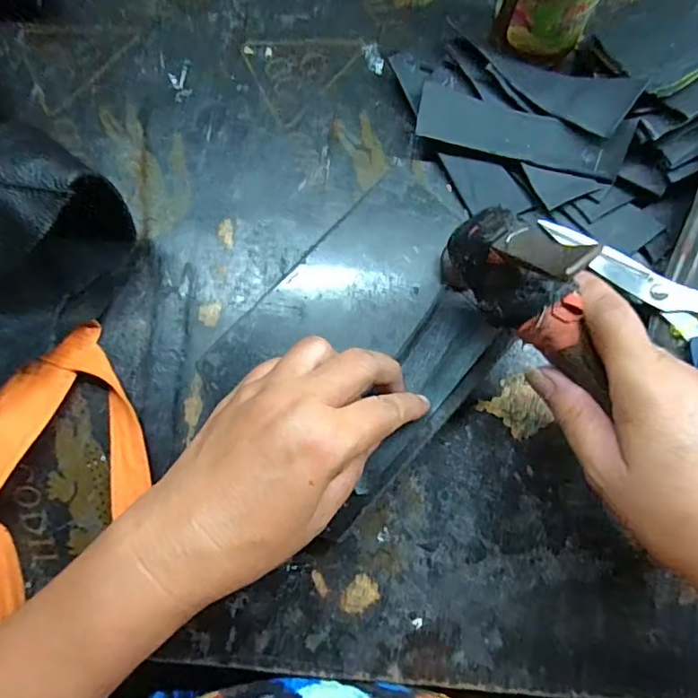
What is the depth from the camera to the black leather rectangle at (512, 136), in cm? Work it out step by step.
Edges: (417, 111), (626, 152)
Real size parallel to the image plane ≈ 13.8 cm
Size in pixels = √((626 - 417)² + (152 - 111)²) = 213 px
Focal length ≈ 530 px
Depth = focal length · real size / size in pixels = 530 · 13.8 / 213 = 34.3 cm
